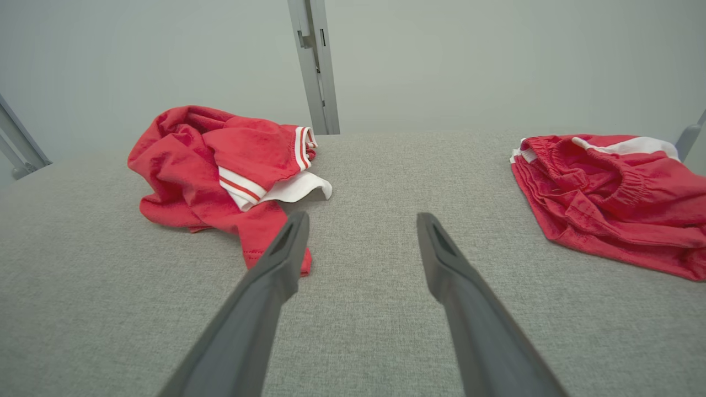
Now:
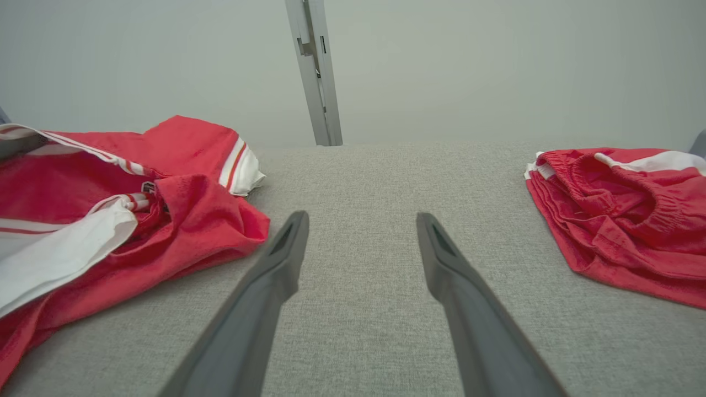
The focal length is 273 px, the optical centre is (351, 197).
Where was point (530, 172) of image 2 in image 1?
[515, 157]
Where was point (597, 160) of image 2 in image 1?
[574, 144]
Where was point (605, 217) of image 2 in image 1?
[578, 191]
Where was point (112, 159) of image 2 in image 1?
moved
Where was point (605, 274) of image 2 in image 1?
[576, 241]
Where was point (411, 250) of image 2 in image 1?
[403, 221]
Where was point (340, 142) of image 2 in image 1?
[337, 131]
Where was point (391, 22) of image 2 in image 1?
[389, 17]
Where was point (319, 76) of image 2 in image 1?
[318, 71]
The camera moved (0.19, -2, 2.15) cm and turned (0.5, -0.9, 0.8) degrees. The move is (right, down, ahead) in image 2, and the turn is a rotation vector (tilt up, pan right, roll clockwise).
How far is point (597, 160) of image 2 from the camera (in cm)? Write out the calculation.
Same point in image 1: (574, 144)
Lens distortion: too large to triangulate
Depth by eye ≈ 23.6 cm
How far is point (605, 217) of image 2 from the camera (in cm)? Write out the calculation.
Same point in image 1: (578, 191)
Lens distortion: too large to triangulate
Depth by eye ≈ 19.0 cm
